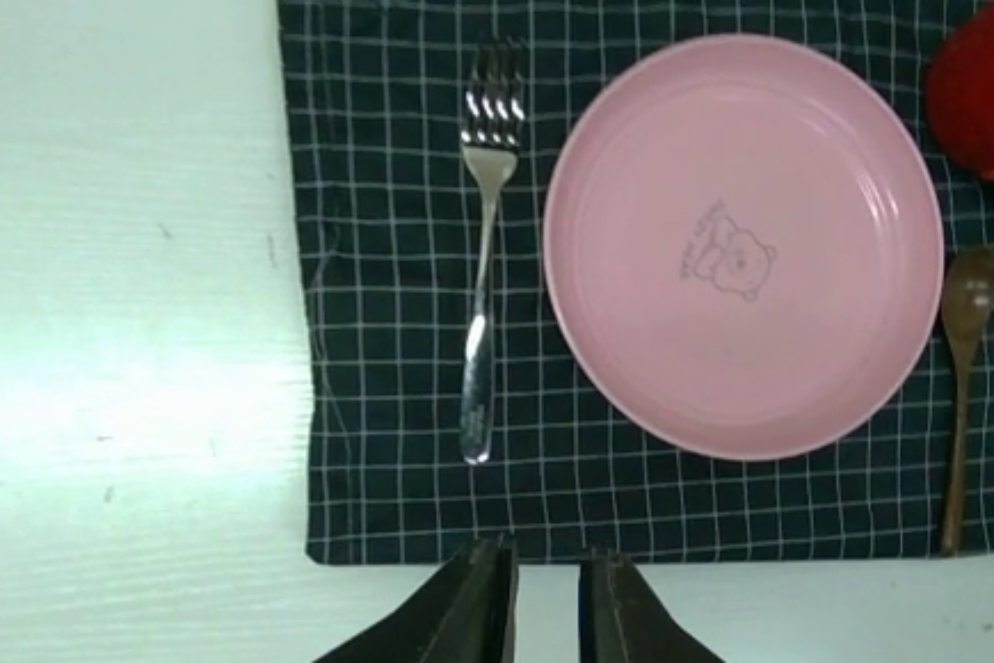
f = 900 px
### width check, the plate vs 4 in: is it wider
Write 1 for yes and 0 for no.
1

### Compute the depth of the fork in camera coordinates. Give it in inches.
approx. 16.5 in

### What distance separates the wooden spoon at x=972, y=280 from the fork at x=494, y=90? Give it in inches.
approx. 10.1 in

